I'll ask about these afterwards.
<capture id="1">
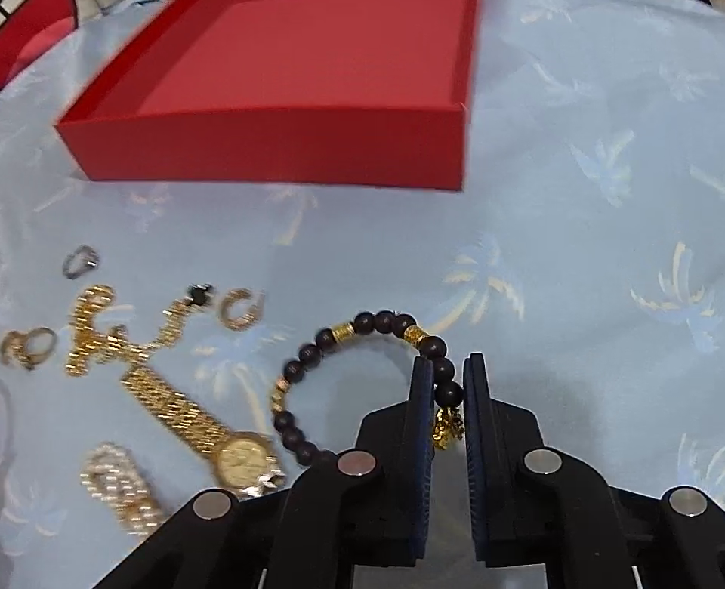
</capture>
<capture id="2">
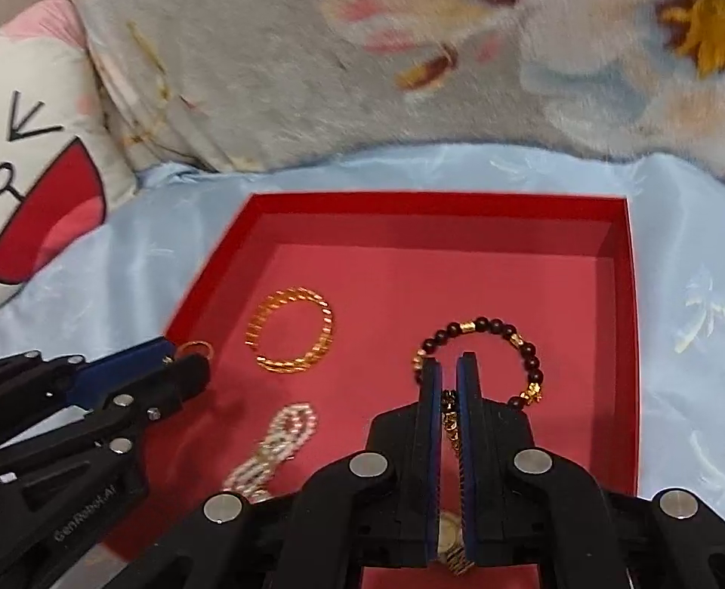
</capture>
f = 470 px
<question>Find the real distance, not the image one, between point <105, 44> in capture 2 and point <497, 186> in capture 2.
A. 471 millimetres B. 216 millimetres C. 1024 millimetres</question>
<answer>A</answer>
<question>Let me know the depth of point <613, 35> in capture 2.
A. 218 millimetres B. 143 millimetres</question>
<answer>A</answer>
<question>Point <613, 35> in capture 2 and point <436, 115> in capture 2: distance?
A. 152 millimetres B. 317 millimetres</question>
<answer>A</answer>
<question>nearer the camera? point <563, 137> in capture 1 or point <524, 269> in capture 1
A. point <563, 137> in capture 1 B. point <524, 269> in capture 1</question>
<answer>B</answer>
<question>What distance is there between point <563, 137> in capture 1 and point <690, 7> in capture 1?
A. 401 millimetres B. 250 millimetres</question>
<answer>B</answer>
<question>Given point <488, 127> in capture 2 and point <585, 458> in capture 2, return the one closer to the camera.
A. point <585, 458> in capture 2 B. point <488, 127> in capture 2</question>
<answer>A</answer>
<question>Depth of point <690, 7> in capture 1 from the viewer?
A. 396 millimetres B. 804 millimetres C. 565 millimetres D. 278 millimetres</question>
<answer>D</answer>
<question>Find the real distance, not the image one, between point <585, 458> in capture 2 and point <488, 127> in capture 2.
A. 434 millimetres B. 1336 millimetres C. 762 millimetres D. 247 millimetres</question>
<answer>D</answer>
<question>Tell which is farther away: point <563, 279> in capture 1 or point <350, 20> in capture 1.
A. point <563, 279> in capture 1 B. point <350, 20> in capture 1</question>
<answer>B</answer>
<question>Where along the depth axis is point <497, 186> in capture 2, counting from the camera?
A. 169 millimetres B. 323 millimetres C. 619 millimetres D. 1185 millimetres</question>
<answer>B</answer>
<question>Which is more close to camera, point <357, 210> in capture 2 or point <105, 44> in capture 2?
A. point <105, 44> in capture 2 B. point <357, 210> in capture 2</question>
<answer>B</answer>
